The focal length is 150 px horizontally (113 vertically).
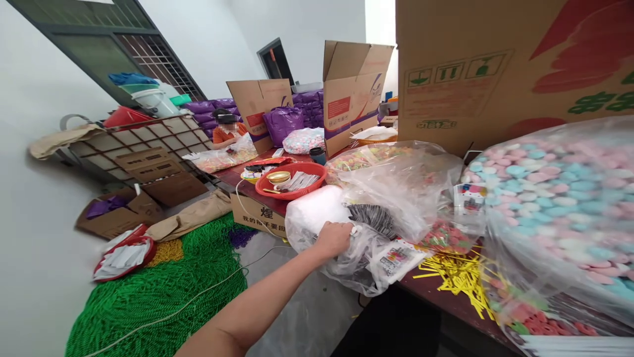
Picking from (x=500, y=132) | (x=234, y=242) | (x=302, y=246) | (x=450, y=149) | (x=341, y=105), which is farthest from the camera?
(x=234, y=242)

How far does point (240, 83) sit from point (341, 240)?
1183 millimetres

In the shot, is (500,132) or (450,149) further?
(450,149)

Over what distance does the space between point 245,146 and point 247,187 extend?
656mm

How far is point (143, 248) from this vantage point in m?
1.039

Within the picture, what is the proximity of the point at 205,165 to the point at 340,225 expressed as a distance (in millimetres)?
1158

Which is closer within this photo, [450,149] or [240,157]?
[450,149]

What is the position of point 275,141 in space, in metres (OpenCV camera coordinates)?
(-0.319, -0.404, 1.263)

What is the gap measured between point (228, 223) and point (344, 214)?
114.9 centimetres

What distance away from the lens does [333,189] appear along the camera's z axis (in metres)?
0.536

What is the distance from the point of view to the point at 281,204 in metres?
0.612

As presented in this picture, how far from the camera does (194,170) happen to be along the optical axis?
229.3 centimetres

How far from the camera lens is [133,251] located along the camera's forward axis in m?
1.026

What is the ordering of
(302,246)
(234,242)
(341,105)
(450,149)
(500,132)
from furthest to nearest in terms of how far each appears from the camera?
(234,242)
(341,105)
(450,149)
(500,132)
(302,246)

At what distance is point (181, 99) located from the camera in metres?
1.897

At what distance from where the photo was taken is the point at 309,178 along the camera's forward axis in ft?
2.125

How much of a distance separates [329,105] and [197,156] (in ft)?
3.758

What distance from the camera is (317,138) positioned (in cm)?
96.9

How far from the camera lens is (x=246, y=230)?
48.32 inches

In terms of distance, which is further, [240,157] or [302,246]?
[240,157]

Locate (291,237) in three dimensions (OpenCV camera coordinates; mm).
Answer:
(-63, 211, 416)

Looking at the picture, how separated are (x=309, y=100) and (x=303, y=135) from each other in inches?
71.05

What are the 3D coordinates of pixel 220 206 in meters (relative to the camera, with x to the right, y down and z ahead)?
(-0.813, 0.316, 1.332)
